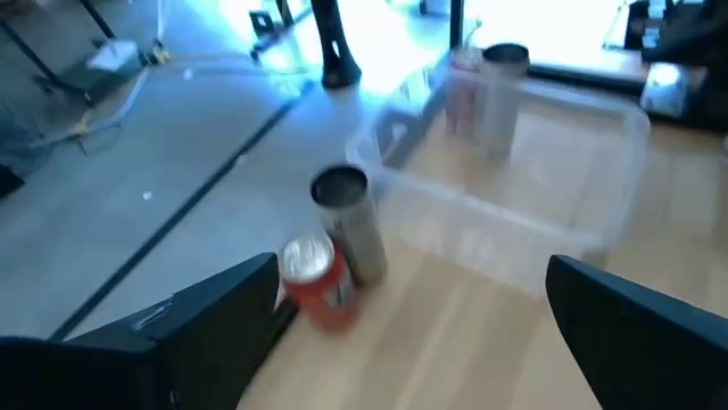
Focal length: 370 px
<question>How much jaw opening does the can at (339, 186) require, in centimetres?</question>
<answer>approximately 4.8 centimetres</answer>
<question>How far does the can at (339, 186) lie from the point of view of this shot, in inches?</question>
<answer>approximately 13.5 inches</answer>
